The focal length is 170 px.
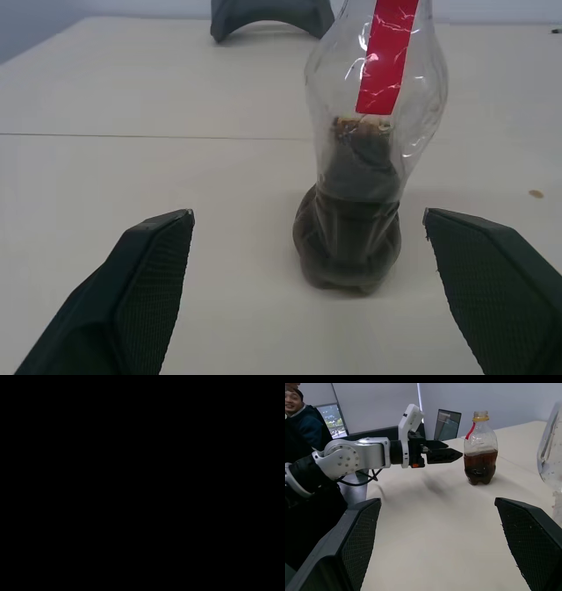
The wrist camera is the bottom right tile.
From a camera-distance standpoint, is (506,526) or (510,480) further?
(510,480)

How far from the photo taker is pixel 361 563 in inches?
2.85

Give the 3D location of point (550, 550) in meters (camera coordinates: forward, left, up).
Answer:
(0.061, -0.046, -0.023)

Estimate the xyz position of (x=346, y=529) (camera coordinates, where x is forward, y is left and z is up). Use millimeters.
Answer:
(64, 28, -16)

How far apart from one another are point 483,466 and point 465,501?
86 mm

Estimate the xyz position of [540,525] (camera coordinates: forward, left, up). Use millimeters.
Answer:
(67, -47, -15)

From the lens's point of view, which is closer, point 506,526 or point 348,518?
point 348,518

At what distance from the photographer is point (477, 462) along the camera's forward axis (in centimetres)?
35.5

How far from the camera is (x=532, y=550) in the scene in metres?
0.07

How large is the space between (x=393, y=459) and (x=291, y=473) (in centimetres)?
17.2

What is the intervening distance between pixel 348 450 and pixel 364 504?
0.779 feet

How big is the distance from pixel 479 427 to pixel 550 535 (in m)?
0.30

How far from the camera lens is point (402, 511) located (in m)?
0.34

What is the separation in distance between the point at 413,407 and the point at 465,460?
0.15m

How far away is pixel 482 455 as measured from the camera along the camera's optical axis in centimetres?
34.9

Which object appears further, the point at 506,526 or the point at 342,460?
the point at 342,460

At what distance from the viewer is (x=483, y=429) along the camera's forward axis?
0.33 meters

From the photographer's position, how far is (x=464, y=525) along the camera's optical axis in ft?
0.92

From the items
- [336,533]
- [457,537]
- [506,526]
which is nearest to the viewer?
[336,533]

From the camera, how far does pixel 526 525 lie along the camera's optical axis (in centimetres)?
7.5

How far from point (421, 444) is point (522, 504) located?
0.895 ft

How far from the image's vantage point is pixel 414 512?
1.089 ft

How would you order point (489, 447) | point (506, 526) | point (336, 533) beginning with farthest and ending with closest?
point (489, 447), point (506, 526), point (336, 533)
